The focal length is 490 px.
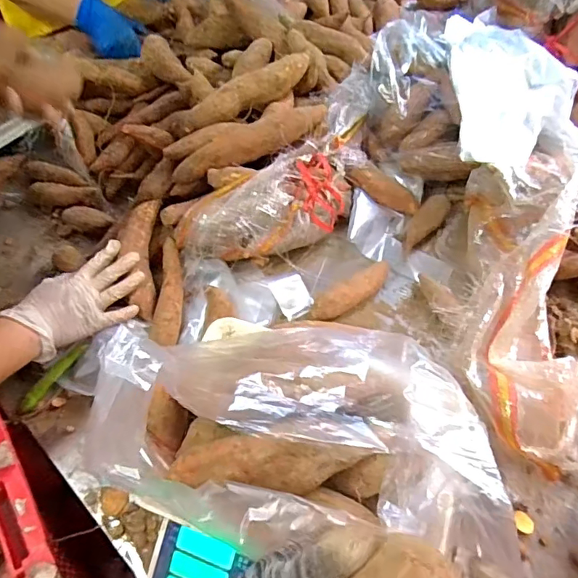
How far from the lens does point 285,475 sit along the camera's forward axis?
1.264ft

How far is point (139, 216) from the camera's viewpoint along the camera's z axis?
703mm

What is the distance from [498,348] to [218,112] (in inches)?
20.12

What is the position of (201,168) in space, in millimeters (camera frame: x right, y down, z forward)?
(-127, -174, 709)

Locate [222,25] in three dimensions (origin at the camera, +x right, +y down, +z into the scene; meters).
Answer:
(-0.129, -0.513, 0.951)

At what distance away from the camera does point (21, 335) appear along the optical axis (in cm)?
56.4

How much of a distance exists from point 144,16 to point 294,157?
627 mm

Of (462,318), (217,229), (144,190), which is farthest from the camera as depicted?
(144,190)

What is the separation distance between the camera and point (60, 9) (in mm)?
1124

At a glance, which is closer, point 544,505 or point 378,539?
point 378,539

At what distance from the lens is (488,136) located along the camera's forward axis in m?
0.638

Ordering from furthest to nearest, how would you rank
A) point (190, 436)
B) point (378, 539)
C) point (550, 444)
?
point (550, 444) > point (190, 436) > point (378, 539)

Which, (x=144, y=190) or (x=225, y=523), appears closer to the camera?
(x=225, y=523)

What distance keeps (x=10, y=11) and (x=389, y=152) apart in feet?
3.046

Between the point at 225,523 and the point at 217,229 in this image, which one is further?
the point at 217,229

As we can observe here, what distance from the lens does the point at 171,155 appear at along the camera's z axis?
724mm

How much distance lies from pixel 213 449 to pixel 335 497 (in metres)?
0.115

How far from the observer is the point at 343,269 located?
740 millimetres

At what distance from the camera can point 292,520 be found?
13.85 inches

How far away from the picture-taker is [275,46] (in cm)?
87.9

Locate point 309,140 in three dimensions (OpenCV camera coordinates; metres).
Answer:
(0.030, -0.214, 0.704)

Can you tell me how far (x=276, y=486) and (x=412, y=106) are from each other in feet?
1.982

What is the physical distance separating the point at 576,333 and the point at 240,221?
18.13 inches
